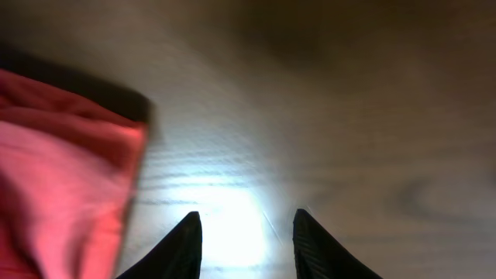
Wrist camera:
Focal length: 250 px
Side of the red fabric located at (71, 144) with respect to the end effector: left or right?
Left, I think.
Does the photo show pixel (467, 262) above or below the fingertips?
Pixel (467, 262) appears below the fingertips in the photo.
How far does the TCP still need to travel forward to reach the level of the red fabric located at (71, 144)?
Around 7.2 cm to go.
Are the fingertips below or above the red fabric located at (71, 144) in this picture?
The fingertips appear below the red fabric located at (71, 144) in the picture.
